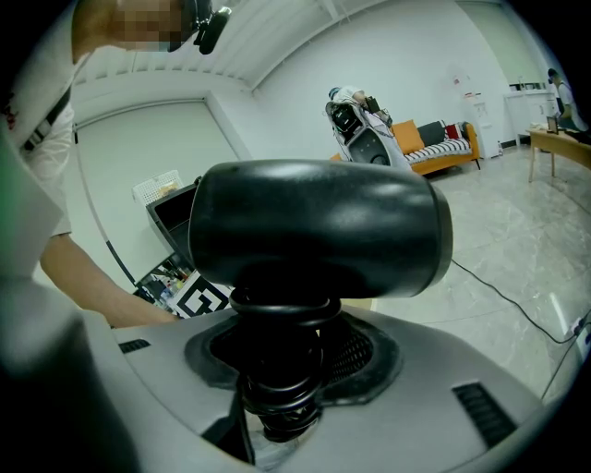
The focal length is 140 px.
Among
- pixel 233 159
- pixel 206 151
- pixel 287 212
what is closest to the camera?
pixel 287 212

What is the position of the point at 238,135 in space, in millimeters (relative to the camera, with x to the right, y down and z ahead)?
(-724, -1293, 1590)

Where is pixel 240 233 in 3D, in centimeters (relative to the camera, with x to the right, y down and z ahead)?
(-2.6, 0.1, 6.7)

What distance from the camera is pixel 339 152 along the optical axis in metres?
2.067

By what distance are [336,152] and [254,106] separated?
5.495ft

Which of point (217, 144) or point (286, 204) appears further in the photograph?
point (217, 144)

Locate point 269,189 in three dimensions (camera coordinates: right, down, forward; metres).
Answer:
(-0.012, -0.021, 0.068)

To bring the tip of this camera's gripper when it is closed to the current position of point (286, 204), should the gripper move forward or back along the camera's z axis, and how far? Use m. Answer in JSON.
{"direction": "back", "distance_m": 0.040}

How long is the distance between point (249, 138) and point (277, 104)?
1063mm

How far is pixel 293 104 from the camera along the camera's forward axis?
1930 millimetres

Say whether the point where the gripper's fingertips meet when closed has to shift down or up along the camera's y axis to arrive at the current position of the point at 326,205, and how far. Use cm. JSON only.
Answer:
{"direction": "up", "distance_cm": 6.6}

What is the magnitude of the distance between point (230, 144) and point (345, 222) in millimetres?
2243

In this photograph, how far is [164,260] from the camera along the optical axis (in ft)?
3.100

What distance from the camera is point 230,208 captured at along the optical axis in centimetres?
6.7

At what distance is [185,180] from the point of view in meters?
1.201

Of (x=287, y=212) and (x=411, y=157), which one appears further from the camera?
(x=411, y=157)

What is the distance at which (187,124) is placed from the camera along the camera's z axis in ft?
4.128

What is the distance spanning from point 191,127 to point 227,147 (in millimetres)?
563

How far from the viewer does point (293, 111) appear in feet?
6.533

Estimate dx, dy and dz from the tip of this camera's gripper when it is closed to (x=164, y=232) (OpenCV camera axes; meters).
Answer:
(-0.687, -0.048, 0.495)

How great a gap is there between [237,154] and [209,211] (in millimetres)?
2122

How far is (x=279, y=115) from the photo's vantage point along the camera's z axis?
210.5 cm

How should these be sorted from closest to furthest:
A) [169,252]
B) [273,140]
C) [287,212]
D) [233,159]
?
1. [287,212]
2. [169,252]
3. [233,159]
4. [273,140]

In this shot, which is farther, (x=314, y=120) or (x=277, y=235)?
(x=314, y=120)

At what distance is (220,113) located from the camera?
4.879 feet

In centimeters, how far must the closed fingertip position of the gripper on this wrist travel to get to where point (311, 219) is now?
7.3

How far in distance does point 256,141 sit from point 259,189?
221.5 cm
